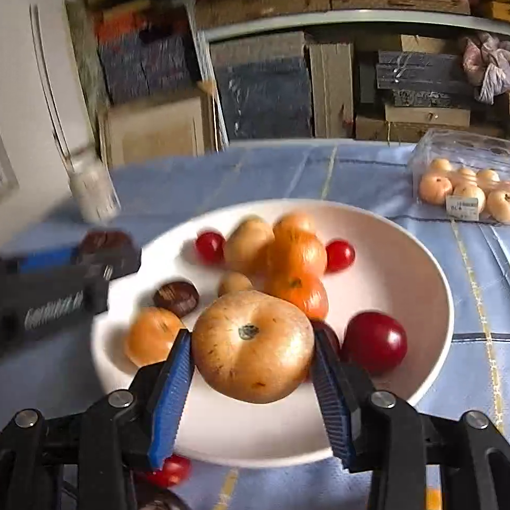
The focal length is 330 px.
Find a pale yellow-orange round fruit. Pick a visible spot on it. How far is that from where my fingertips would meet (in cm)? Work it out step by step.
Where the fingertips would meet: pixel (253, 347), depth ≈ 12.9 cm
Pale yellow-orange round fruit: pixel (252, 345), depth ≈ 10.7 cm
Ahead = object depth - fingertip depth = 10.7 - 12.9 = -2.2 cm
Right of the fingertips ≈ 0.0 cm
Down from the fingertips ≈ -0.7 cm
Straight-line distance = √(ahead² + right² + down²) = √((-2.2)² + 0.0² + (-0.7)²) = 2.3 cm
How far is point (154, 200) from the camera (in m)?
0.480
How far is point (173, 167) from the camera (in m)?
0.595
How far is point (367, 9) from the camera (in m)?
0.851
